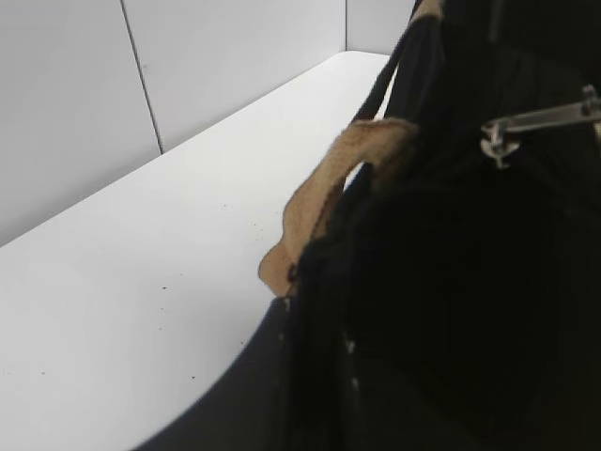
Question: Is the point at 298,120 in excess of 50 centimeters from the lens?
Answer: yes

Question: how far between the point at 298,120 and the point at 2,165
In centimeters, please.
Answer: ~33.2 centimeters

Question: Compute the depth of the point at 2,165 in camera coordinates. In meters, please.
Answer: I'd estimate 0.385 meters.

